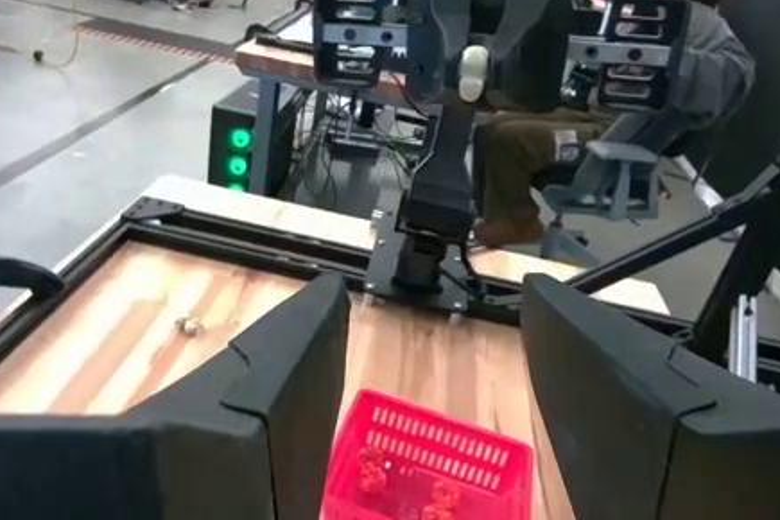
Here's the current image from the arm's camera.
In image space, the end effector points at the pink basket at pixel (422, 450) after moving down.
